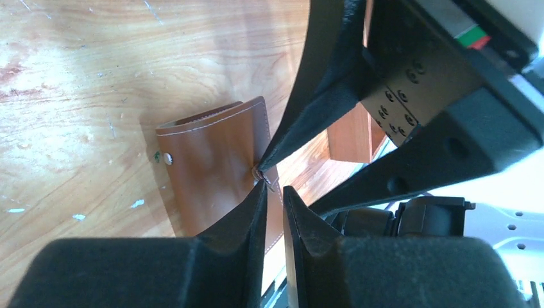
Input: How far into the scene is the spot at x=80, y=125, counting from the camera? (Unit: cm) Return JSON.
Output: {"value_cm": 11.6}
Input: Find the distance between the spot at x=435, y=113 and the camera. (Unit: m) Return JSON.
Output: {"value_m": 0.105}
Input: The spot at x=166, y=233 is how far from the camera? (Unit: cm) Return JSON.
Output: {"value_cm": 15.5}
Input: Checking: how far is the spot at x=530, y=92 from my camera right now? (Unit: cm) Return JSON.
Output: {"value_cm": 7.4}
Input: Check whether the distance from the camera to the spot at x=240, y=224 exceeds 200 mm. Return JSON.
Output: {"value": false}
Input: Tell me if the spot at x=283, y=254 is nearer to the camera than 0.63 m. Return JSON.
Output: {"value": true}
